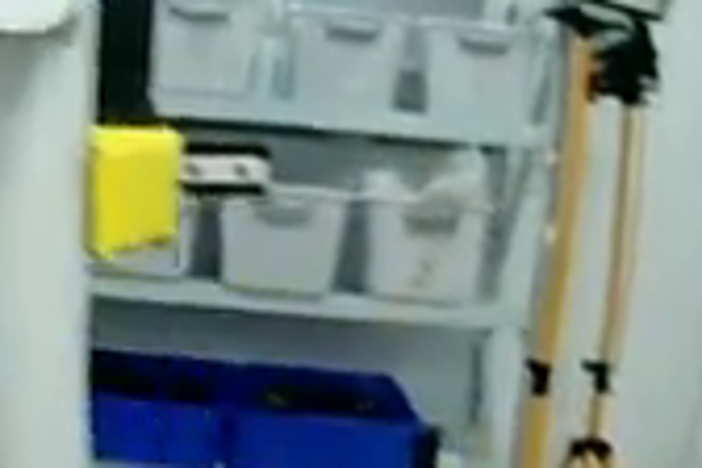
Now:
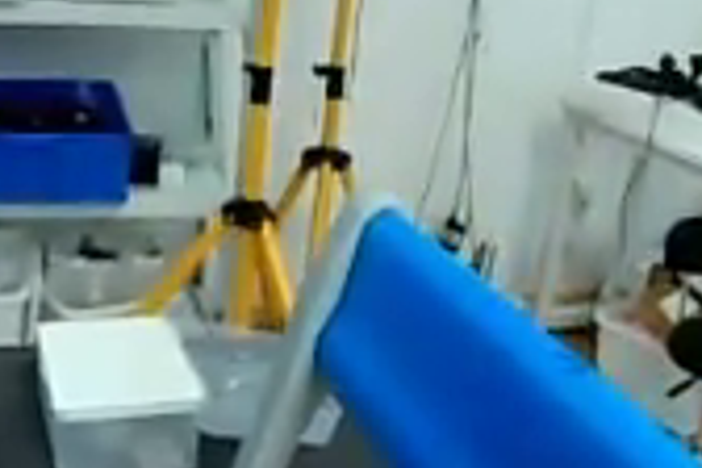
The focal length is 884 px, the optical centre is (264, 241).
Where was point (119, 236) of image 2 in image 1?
out of view
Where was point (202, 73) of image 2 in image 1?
[473, 370]
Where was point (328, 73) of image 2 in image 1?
[595, 368]
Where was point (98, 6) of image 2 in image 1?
[391, 303]
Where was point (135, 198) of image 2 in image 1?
out of view
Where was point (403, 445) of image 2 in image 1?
out of view
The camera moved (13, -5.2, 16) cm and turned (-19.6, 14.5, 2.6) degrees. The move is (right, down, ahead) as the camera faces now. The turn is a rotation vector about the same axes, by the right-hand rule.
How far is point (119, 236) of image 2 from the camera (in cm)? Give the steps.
Same point in image 1: out of view, so can't triangulate
Depth by eye ≈ 225.1 cm
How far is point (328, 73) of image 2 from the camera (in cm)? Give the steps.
Same point in image 1: (595, 368)
Lens distortion: too large to triangulate
Depth by eye ≈ 201.5 cm
